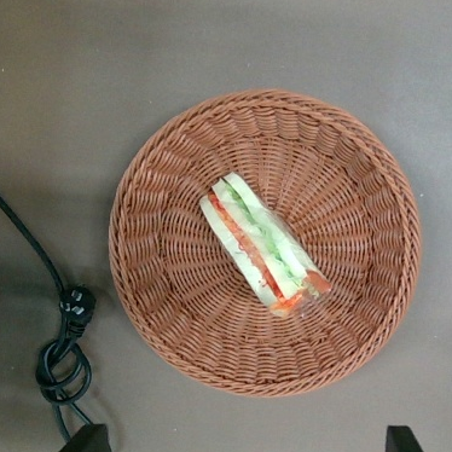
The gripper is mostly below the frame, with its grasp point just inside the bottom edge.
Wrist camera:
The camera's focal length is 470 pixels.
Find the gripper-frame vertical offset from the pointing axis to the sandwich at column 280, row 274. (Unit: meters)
It's 0.022 meters up.
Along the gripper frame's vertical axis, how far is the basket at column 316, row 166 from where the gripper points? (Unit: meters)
Go 0.114 meters up.
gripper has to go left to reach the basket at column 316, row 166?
No
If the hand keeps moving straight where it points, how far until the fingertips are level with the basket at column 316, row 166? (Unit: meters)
Looks like 0.316 meters.
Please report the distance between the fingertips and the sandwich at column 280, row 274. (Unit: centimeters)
About 22.0 centimeters.
